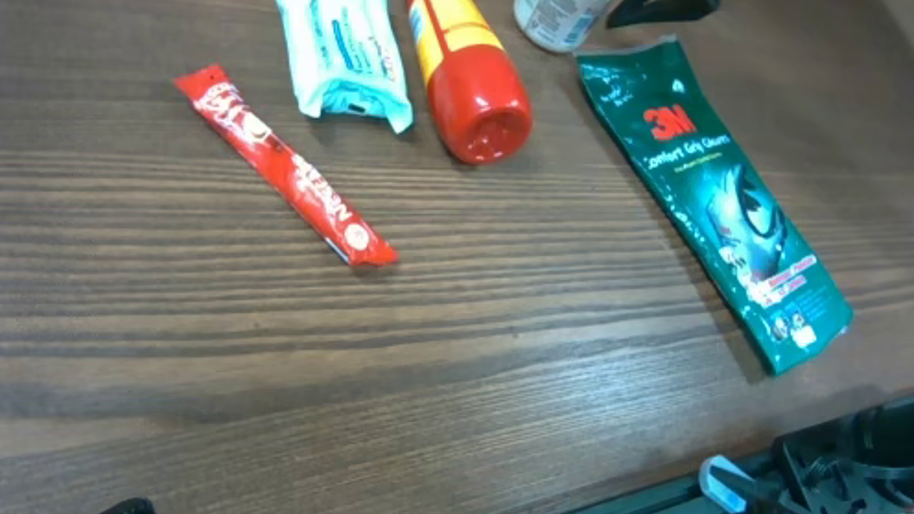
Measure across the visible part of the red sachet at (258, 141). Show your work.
Real size ≈ 14.7 cm
Edge pixels: (195, 74), (375, 264)
Size in the image = √((375 − 195)² + (264 − 74)²) = 262 px
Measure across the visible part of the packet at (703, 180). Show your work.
Real size ≈ 28.6 cm
Edge pixels: (620, 52), (815, 352)
Size in the image = √((815 − 620)² + (352 − 52)²) = 358 px
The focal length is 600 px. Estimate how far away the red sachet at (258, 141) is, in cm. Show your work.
Distance from the camera = focal length × real size / size in the image = 600 × 14.7 / 262 = 33.7 cm
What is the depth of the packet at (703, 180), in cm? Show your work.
Distance from the camera = focal length × real size / size in the image = 600 × 28.6 / 358 = 47.9 cm
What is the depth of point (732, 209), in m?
0.47
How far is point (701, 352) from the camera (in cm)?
42.1
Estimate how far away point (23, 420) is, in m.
0.25
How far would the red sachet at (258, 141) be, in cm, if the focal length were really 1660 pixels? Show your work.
Distance from the camera = focal length × real size / size in the image = 1660 × 14.7 / 262 = 93.1 cm
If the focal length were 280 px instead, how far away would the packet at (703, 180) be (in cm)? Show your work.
Distance from the camera = focal length × real size / size in the image = 280 × 28.6 / 358 = 22.4 cm
